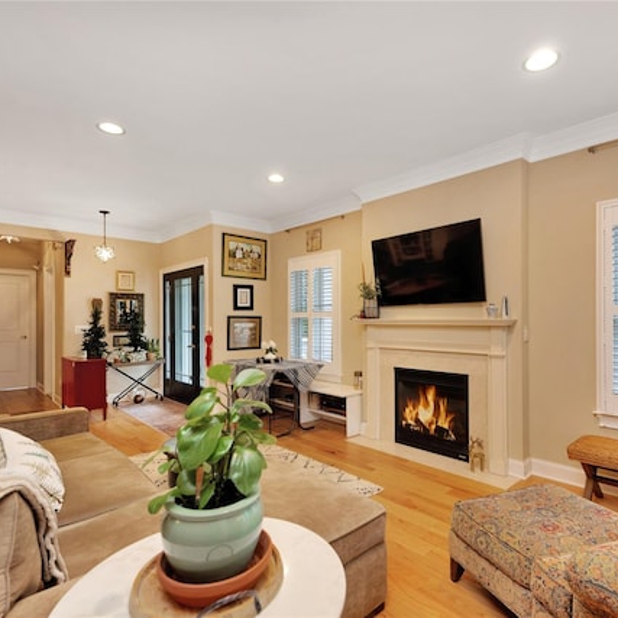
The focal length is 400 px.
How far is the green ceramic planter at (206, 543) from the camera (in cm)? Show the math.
Edges: (161, 532), (261, 532)
Real size ≈ 22.1 cm
Size in the image = 261 − 161 = 100 px
Distance from the camera = focal length × real size ÷ size in the image = 400 × 22.1 ÷ 100 = 88.4 cm
